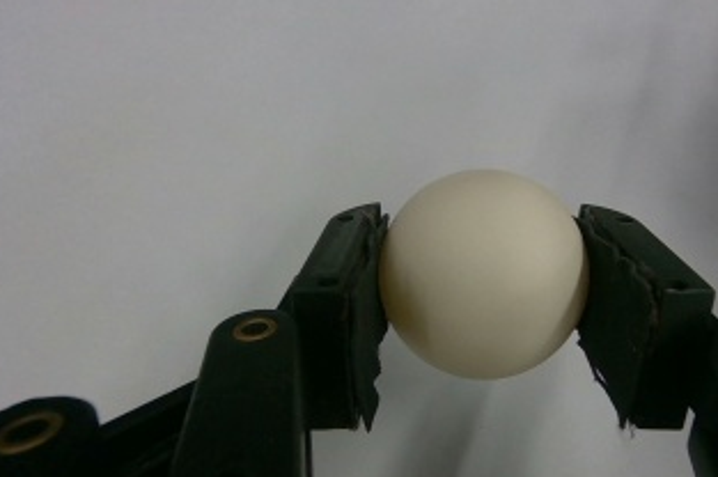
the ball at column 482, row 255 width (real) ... 0.03 m
